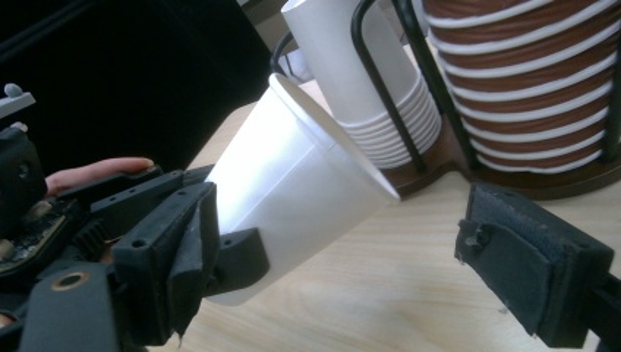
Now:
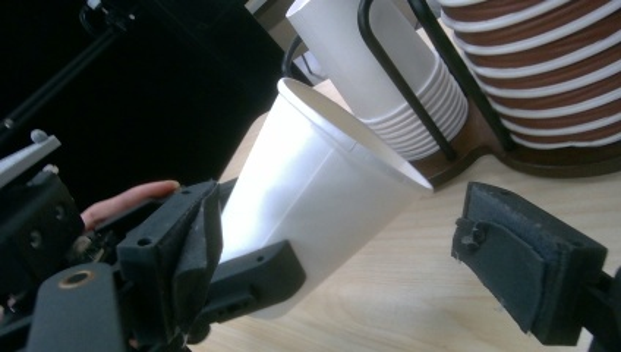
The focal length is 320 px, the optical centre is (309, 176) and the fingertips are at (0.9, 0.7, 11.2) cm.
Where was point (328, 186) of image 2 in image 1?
[304, 181]
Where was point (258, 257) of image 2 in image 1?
[226, 240]
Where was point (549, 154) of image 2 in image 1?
[508, 176]
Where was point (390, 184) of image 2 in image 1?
[362, 187]
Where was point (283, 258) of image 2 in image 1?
[250, 245]
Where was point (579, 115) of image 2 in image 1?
[537, 143]
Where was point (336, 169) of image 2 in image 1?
[313, 166]
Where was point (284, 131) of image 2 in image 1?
[270, 120]
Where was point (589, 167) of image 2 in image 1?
[540, 192]
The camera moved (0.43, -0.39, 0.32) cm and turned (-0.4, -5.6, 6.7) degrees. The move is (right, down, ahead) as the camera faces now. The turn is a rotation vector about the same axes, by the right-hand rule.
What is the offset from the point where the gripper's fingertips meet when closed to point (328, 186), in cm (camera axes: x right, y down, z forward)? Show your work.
Match in image 1: (304, 181)
Lens distortion: small
Without the rotation = (304, 181) rotated by (0.4, 5.6, -6.7) degrees = (336, 178)
Parallax in x = 336 − 328 = 8 px, too small to triangulate
Depth by eye ≈ 11.0 cm
Right of the camera = (x − centre x) × depth / focal length = (328 − 309) × 11.0 / 320 = 0.7 cm
Down from the camera = (y − centre y) × depth / focal length = (186 − 176) × 11.0 / 320 = 0.3 cm
From the fingertips = (right, down, depth) − fingertips = (0.7, 0.3, 11.0) − (0.9, 0.7, 11.2) = (-0.2, -0.4, -0.2) cm
Between the fingers? yes
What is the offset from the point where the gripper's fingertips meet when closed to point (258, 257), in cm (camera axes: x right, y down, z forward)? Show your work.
Match in image 1: (226, 240)
Lens distortion: small
Without the rotation = (226, 240) rotated by (0.4, 5.6, -6.7) degrees = (266, 244)
Parallax in y = 244 − 257 = -13 px
Pixels from centre = 244 − 176 = 68 px
Depth = (focal length × move down − pixels from centre × move ahead) / parallax = (320 × (-0.39) − 68 × 0.32) / (-13) = (-124.8 − 21.76) / (-13) = -146.56 / (-13) = 11.3 cm
Right of the camera = (x − centre x) × depth / focal length = (258 − 309) × 11.3 / 320 = -1.8 cm
Down from the camera = (y − centre y) × depth / focal length = (257 − 176) × 11.3 / 320 = 2.9 cm
From the fingertips = (right, down, depth) − fingertips = (-1.8, 2.9, 11.3) − (0.9, 0.7, 11.2) = (-2.7, 2.2, 0.1) cm
Between the fingers? no
